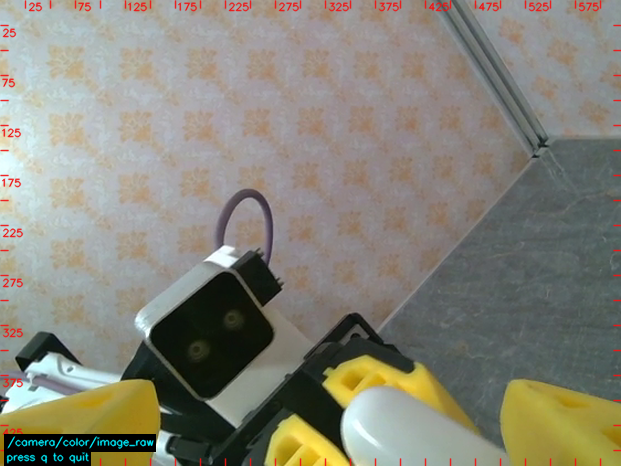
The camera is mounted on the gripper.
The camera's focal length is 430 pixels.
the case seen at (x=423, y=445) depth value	4.1 inches
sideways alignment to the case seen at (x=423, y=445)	0.9 inches right
